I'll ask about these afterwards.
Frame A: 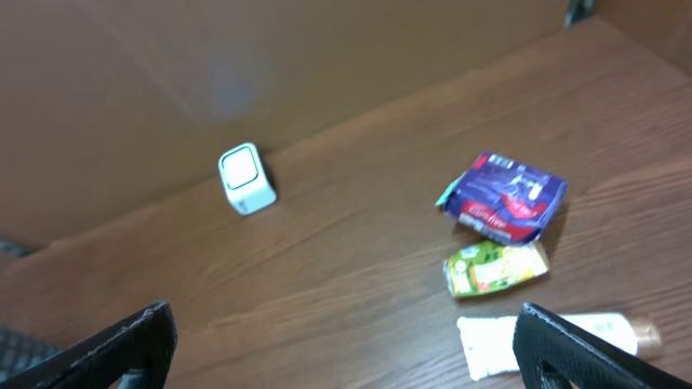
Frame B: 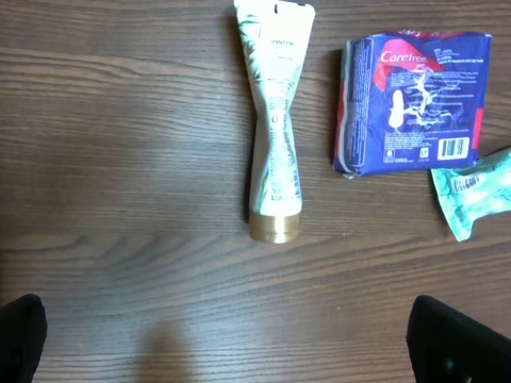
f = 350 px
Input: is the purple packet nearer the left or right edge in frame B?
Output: right
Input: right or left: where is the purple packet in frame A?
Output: right
